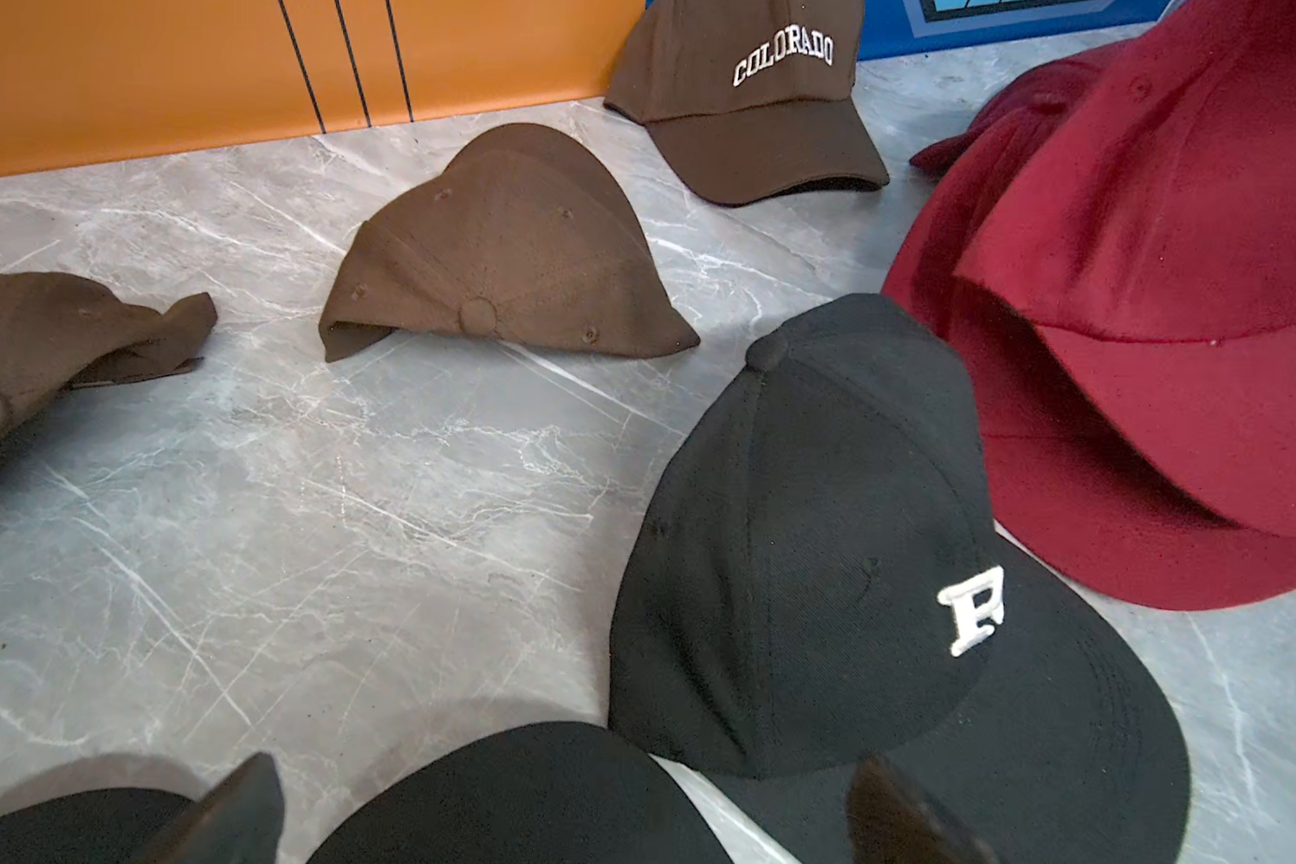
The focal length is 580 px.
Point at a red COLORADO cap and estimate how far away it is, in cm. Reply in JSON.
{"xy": [1181, 241], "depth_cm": 21.8}
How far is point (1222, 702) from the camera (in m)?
0.250
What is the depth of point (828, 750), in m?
0.215
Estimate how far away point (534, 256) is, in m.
0.260
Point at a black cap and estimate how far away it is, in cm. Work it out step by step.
Position in the image: (834, 624)
Edges: (673, 458), (1183, 826)
Size in the image = √((1183 − 673)² + (826 − 458)²) = 629 px
Physical size ≈ 22.2 cm
Distance from the camera = focal length × physical size / size in the image = 580 × 22.2 / 629 = 20.5 cm
